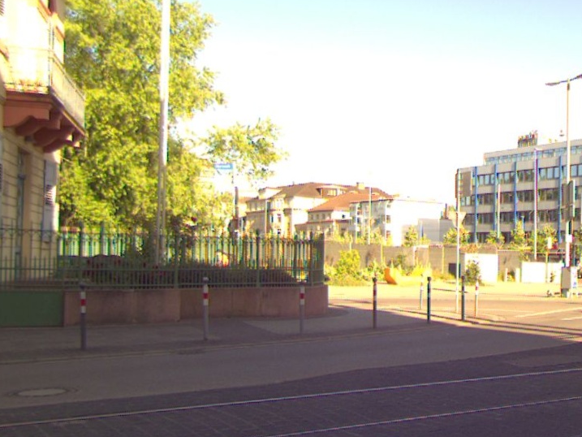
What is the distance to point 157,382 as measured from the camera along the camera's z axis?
8943 mm

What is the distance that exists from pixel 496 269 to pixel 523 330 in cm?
4312

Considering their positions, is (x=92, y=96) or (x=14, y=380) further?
(x=92, y=96)

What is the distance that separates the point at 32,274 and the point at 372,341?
29.4ft

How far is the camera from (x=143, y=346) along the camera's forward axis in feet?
41.5

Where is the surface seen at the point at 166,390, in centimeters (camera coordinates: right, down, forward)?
(-119, 163, 809)

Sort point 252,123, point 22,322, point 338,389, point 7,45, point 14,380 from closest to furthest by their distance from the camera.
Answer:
point 338,389
point 14,380
point 22,322
point 7,45
point 252,123

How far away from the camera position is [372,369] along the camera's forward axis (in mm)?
9133

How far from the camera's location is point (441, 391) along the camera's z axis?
7.87 meters

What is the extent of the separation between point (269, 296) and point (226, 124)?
144 feet

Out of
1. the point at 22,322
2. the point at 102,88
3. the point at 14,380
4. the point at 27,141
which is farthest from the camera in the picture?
the point at 102,88

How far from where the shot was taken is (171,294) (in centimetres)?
1647

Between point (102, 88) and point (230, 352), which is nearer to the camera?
point (230, 352)

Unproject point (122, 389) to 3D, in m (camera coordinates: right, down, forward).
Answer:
(-1.61, 1.61, 8.09)

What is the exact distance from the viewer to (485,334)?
1410 cm

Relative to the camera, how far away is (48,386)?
8.88m

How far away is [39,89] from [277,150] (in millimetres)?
45012

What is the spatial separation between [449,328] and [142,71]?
140ft

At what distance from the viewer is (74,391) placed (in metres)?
8.40

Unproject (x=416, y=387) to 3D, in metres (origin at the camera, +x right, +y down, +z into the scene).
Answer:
(1.29, 1.67, 8.03)

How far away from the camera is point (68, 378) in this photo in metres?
9.56

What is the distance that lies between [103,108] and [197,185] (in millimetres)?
10767

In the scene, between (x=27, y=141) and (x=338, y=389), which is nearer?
(x=338, y=389)
